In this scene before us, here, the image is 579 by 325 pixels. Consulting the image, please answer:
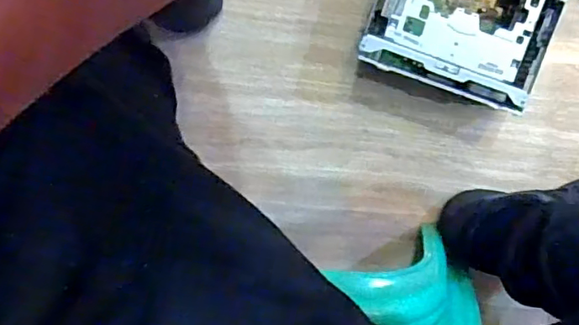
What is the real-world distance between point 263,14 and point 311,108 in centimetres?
11.9

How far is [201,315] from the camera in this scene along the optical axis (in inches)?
12.05

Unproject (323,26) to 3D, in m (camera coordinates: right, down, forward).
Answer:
(0.040, -0.158, 0.649)

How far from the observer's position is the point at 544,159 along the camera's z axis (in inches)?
24.89

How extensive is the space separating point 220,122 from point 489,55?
12.43 inches

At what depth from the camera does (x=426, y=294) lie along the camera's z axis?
1.637ft

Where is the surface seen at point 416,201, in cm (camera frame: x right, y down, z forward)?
(15.4, 4.8, 66.5)

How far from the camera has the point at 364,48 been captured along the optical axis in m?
0.548

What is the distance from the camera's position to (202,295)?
1.003 ft

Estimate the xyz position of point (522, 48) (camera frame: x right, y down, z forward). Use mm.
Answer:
(228, -114, 514)

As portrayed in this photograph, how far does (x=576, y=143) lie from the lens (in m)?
0.623

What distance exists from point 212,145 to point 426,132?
249 millimetres

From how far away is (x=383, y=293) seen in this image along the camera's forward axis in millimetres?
495

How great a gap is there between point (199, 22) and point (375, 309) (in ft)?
1.199

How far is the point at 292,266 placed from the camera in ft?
1.114

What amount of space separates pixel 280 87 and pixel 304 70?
35mm

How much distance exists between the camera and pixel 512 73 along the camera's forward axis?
52.5 centimetres

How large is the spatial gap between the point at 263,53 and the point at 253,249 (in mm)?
382
